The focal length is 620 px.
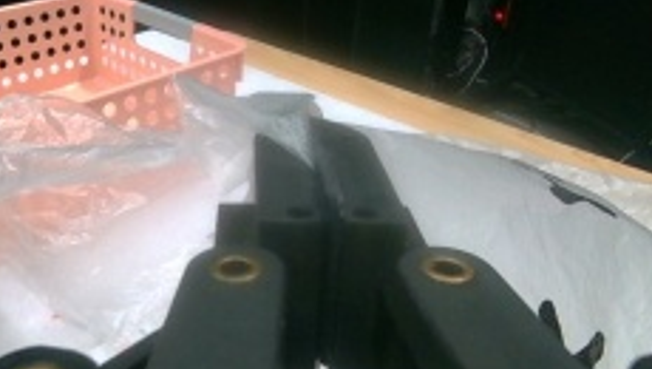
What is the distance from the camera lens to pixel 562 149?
1.714 feet

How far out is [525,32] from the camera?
1.946 meters

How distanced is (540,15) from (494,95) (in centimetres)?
27.2

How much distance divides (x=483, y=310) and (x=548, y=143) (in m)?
0.493

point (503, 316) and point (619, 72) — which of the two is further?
point (619, 72)

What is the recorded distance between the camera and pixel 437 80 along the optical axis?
2.023 meters

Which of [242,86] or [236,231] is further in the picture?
[242,86]

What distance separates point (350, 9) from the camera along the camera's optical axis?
1687 millimetres

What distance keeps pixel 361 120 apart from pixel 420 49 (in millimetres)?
1402

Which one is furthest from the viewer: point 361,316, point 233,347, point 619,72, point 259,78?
point 619,72

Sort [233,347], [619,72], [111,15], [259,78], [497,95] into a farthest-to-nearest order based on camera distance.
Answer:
[497,95], [619,72], [259,78], [111,15], [233,347]

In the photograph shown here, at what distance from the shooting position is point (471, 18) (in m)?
1.980

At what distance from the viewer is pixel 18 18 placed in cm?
47.7

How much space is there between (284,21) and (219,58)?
3.994ft

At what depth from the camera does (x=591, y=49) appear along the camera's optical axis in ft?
5.881

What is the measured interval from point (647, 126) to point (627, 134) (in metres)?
0.063

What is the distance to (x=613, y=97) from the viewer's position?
1.775 metres

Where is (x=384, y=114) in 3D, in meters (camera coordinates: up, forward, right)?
(0.061, 0.547, 0.049)

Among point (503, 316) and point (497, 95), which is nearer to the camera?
point (503, 316)

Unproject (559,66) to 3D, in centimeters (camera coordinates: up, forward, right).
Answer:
(35.0, 188.5, 68.2)

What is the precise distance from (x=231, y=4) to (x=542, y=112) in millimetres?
1013

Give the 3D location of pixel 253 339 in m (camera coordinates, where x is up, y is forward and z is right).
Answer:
(-0.015, 0.061, -0.007)

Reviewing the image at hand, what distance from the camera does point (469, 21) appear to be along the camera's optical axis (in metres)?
1.979
